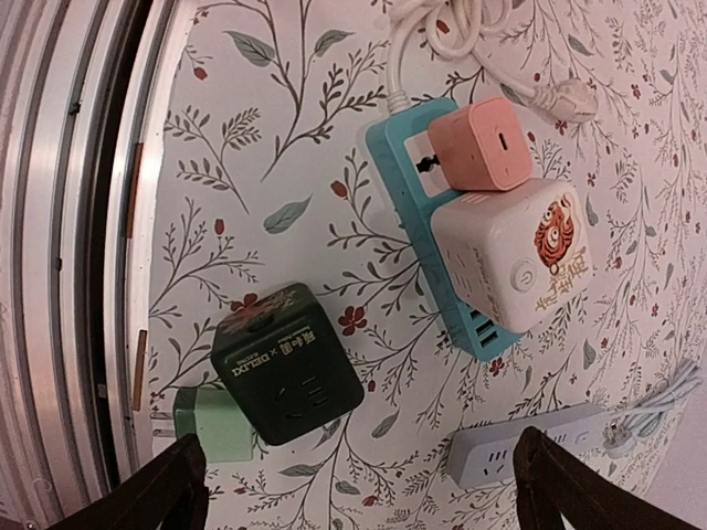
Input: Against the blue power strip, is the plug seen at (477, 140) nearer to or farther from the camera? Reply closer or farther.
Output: closer
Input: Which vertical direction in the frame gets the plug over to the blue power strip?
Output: down
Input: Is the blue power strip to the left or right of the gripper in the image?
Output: right
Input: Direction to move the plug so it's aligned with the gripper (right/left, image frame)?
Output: left
